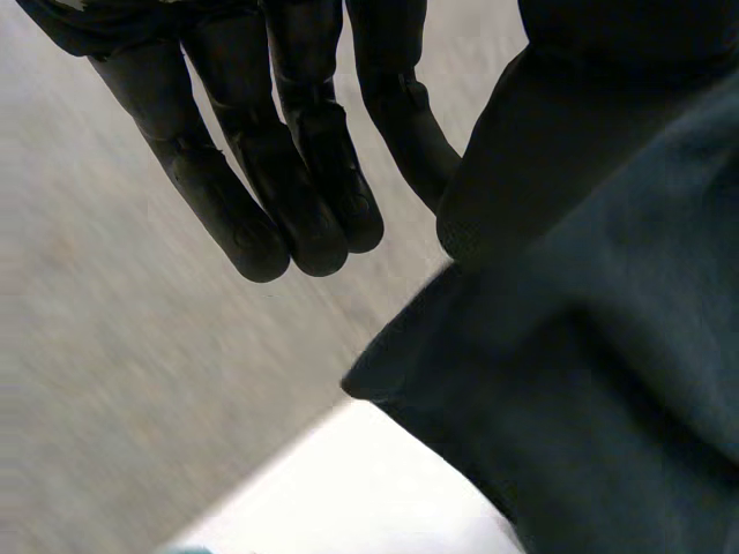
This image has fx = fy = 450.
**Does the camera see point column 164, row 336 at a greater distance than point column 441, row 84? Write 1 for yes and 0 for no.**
0

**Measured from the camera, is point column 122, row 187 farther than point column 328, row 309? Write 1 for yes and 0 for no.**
0

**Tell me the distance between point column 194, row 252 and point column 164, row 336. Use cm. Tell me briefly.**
About 12.0cm.

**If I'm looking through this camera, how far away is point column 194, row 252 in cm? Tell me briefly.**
61.4cm from the camera.

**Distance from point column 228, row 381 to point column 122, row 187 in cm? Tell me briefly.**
Roughly 29.4cm in a straight line.

